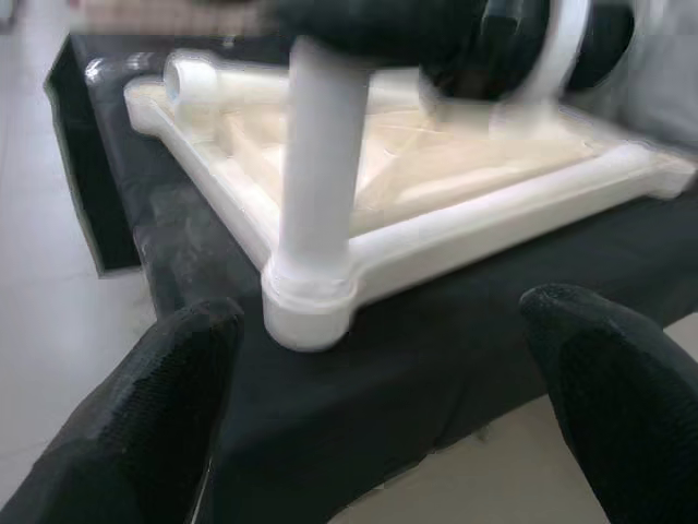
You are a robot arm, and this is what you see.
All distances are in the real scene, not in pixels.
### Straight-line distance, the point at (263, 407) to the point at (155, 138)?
12.5 inches

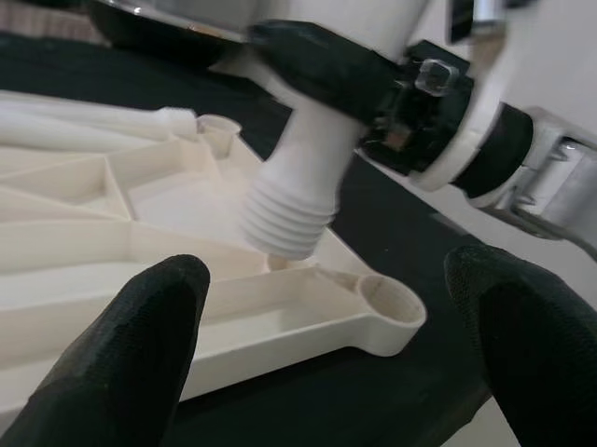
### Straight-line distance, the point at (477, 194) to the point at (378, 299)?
4.6 inches

